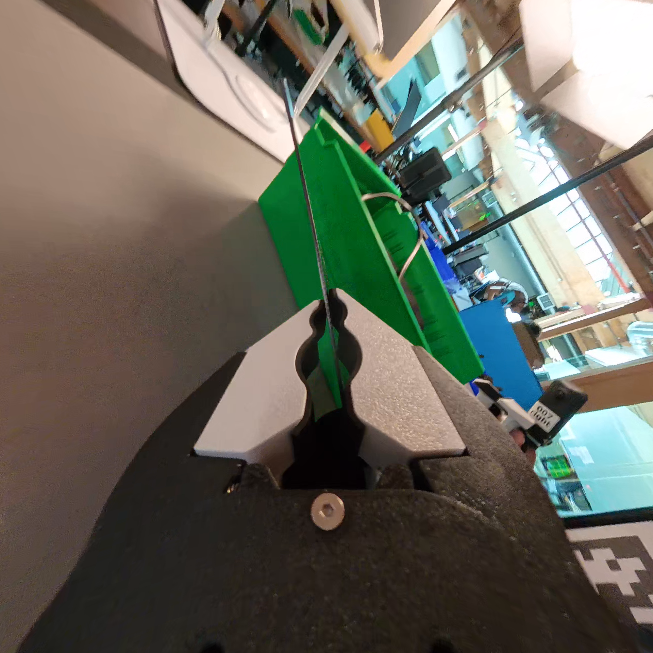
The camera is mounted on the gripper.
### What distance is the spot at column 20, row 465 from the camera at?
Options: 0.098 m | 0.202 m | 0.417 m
0.098 m

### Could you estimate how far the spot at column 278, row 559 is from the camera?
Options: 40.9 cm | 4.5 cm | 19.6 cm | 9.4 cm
4.5 cm

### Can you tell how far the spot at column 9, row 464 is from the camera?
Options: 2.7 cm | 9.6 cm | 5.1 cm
9.6 cm

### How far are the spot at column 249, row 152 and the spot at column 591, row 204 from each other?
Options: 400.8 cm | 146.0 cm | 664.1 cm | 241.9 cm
664.1 cm

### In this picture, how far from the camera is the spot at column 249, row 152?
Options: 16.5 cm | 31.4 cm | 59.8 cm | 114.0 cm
31.4 cm

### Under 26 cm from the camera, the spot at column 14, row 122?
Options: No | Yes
Yes

